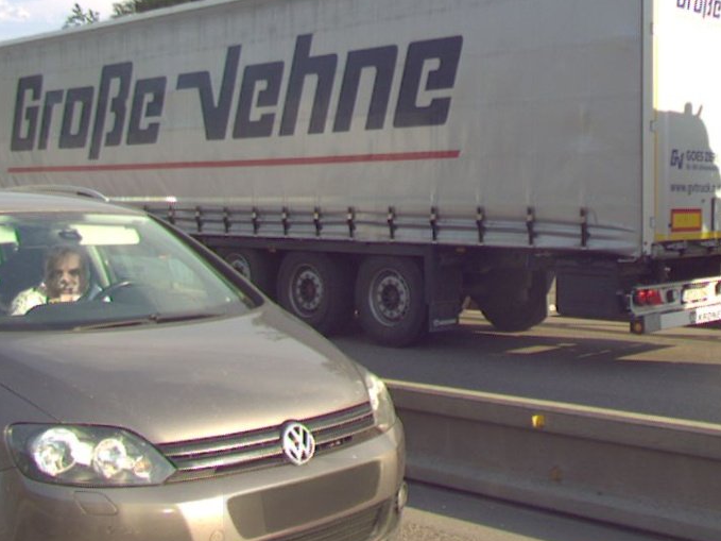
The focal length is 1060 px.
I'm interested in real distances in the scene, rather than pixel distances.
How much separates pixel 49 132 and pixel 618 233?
9.77 metres

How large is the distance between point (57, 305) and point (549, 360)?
6.12 metres

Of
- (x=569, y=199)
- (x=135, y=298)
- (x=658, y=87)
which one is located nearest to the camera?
(x=135, y=298)

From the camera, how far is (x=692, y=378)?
902cm

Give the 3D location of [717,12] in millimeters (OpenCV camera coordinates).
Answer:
(3258, -2289, 9361)

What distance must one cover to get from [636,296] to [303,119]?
14.5ft

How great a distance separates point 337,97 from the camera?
1152 centimetres

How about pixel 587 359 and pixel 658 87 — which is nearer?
pixel 658 87

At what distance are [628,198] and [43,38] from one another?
1032cm

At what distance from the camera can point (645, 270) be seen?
372 inches

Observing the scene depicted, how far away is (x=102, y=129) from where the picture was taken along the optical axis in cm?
1484

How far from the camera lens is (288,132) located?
12.1m

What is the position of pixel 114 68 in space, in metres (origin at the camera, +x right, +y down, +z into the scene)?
(-3.34, -2.69, 14.54)

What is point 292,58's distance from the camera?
11967 millimetres

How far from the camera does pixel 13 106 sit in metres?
16.7

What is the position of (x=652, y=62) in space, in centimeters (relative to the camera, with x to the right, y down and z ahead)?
(247, -171, 872)

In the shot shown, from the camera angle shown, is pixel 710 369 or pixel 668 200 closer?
pixel 668 200

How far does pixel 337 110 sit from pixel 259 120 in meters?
1.30

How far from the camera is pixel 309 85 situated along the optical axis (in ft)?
38.8

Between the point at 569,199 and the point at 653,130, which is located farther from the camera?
the point at 569,199

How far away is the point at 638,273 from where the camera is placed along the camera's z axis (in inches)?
371

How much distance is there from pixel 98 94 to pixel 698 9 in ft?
29.0

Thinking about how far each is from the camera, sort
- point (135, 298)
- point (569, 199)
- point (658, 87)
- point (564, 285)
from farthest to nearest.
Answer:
point (564, 285) → point (569, 199) → point (658, 87) → point (135, 298)
